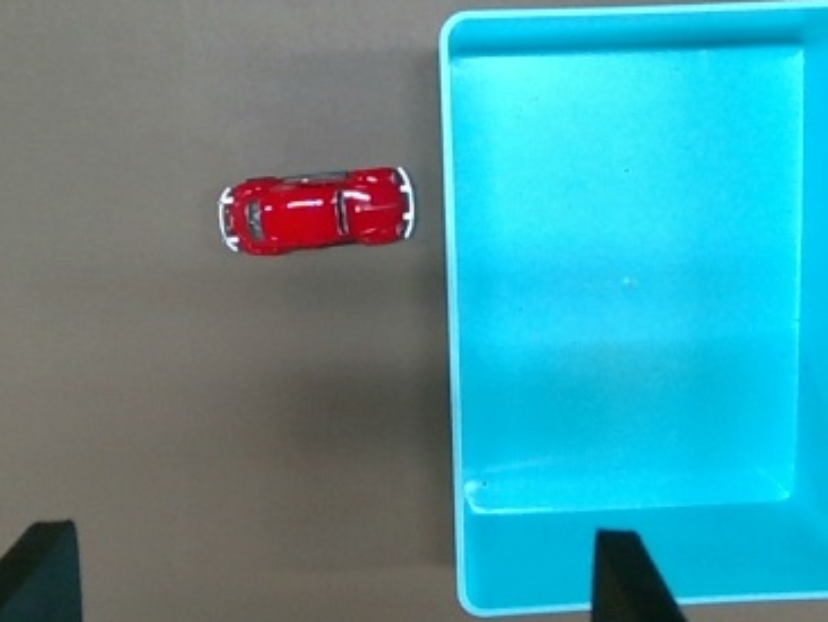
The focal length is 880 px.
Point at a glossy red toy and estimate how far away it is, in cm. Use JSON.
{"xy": [272, 216], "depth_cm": 50.2}
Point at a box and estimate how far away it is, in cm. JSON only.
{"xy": [679, 182], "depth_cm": 54.1}
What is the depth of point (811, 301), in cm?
53.8
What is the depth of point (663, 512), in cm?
56.1
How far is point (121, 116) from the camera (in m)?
0.531
